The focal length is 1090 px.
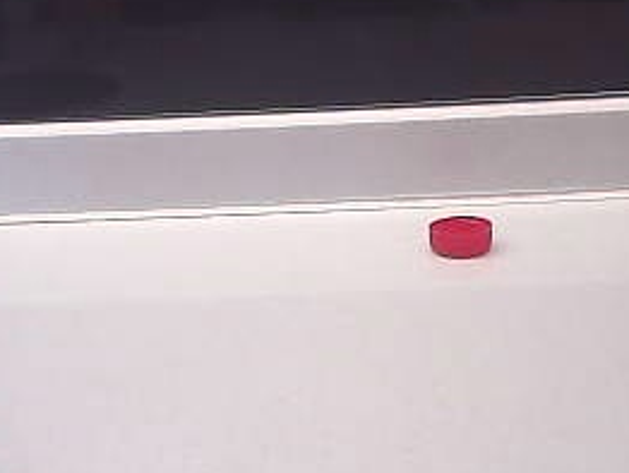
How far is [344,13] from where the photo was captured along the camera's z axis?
630mm

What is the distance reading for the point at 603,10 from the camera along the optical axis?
622 millimetres

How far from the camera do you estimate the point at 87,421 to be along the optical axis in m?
0.409

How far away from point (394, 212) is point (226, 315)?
16.3 centimetres

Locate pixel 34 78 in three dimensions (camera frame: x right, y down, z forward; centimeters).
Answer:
(-16.2, -9.1, 65.0)

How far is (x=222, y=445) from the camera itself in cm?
38.5

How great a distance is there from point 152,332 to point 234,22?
0.222 metres

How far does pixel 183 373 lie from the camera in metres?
0.444

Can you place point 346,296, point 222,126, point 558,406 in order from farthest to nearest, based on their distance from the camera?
1. point 222,126
2. point 346,296
3. point 558,406

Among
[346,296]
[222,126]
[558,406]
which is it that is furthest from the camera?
[222,126]

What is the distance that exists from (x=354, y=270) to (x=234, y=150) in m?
0.127

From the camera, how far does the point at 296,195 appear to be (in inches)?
25.15

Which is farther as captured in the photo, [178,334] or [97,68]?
[97,68]

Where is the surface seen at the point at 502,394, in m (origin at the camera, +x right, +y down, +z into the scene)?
(0.071, 0.060, 0.409)

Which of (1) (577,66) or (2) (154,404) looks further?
(1) (577,66)

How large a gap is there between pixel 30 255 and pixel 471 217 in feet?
0.779

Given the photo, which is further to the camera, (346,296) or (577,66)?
(577,66)

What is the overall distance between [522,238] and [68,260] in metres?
0.241

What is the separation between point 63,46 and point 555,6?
0.917ft

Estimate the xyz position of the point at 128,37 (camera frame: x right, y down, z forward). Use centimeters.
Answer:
(-10.6, -11.3, 64.0)

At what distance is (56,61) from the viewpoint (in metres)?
0.646

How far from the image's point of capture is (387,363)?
44.2cm

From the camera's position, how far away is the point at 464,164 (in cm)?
62.8
